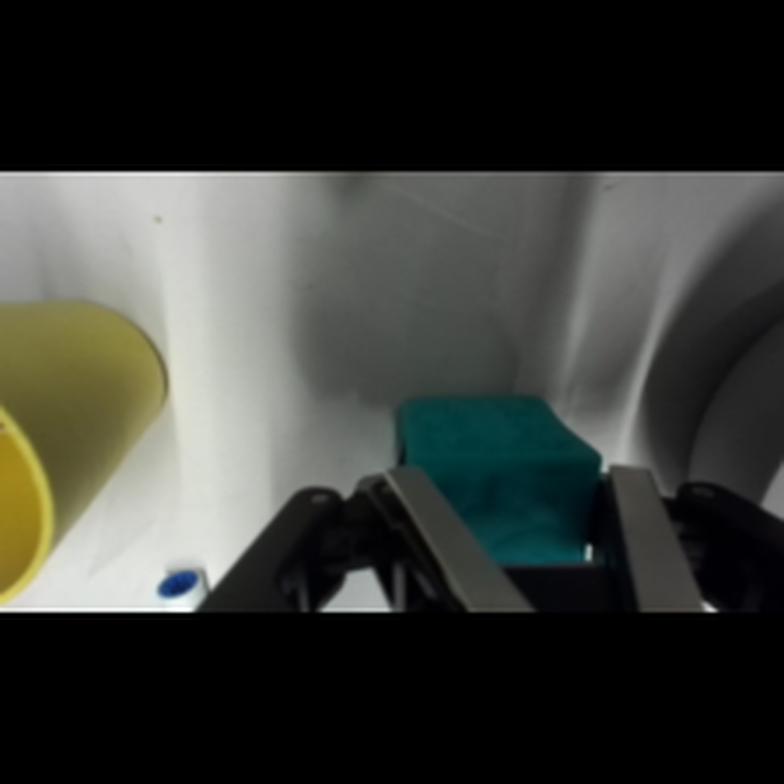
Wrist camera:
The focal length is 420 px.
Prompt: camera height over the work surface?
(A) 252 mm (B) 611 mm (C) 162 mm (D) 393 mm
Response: (C)

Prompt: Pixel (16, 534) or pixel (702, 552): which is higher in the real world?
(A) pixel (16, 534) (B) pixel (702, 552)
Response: (B)

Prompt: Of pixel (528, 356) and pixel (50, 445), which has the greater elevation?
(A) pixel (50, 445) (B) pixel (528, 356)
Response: (A)

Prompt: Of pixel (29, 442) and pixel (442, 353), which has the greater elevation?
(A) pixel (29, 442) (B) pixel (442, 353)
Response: (A)

